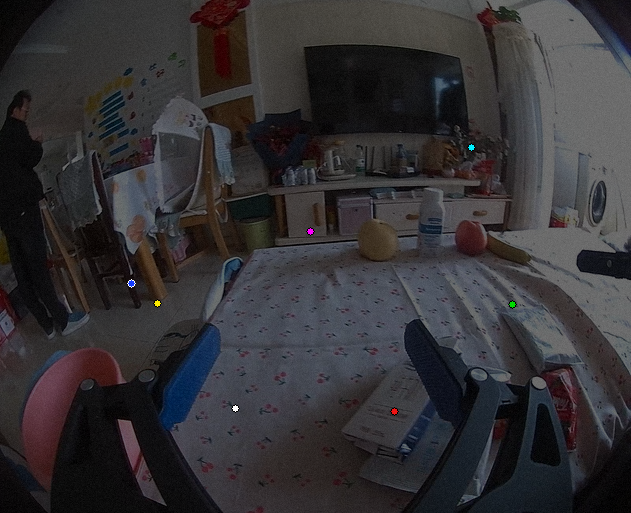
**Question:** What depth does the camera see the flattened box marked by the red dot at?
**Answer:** Approximately 14.8 cm

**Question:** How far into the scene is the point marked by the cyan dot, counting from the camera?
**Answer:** Approximately 141.3 cm

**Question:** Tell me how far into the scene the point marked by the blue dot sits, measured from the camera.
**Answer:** Approximately 111.9 cm

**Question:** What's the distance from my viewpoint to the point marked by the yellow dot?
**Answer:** Approximately 119.7 cm

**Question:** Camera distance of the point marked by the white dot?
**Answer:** Approximately 20.2 cm

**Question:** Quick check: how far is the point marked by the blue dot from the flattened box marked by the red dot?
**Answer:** Approximately 148.1 cm

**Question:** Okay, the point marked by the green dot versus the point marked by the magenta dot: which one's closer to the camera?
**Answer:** The point marked by the green dot

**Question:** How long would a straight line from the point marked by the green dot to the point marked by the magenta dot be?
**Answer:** Approximately 130.9 cm

